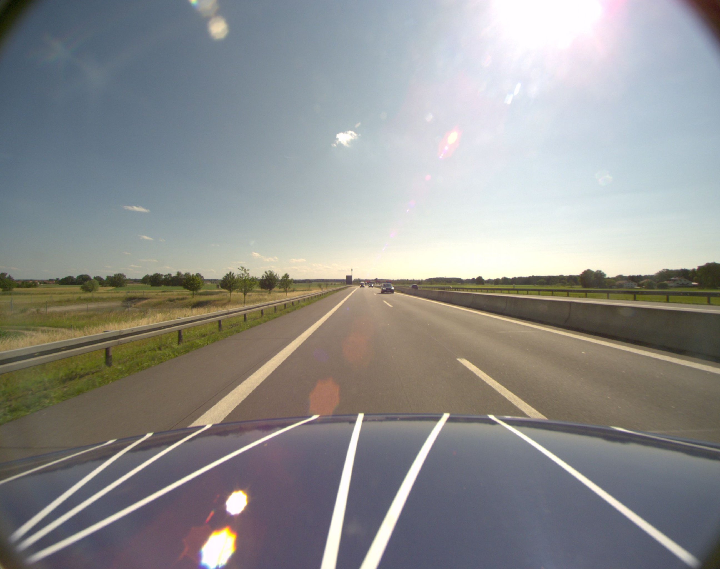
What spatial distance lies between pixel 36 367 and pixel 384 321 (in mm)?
9299

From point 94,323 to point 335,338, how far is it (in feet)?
99.0

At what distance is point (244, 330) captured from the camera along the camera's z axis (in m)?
9.33

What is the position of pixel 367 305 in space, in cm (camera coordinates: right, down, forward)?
(49, 138, 1908)

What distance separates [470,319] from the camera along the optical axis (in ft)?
35.9

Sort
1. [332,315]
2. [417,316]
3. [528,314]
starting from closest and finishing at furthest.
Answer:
[528,314] < [417,316] < [332,315]

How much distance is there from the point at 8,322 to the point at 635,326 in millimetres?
50377

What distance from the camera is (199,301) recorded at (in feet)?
159

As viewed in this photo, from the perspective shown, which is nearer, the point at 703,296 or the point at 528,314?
the point at 528,314

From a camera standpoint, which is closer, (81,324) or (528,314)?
(528,314)

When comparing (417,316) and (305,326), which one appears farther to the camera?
(417,316)

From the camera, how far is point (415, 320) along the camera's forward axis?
1114 centimetres

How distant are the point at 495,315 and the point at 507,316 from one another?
89 cm

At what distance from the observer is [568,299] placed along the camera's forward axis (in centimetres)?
2226

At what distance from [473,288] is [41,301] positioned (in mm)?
83865

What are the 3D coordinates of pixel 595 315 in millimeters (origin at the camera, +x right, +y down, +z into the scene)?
(6518, 779, 7028)

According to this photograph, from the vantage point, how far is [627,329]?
6144mm

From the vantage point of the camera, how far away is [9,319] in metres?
29.0

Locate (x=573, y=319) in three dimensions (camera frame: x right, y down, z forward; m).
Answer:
(6.50, 0.97, 7.74)

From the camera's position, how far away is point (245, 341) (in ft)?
25.2

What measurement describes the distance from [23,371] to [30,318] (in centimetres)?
4262

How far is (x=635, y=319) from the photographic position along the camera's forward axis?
19.7 ft

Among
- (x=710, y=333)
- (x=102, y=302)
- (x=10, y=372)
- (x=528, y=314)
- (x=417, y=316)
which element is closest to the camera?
(x=10, y=372)
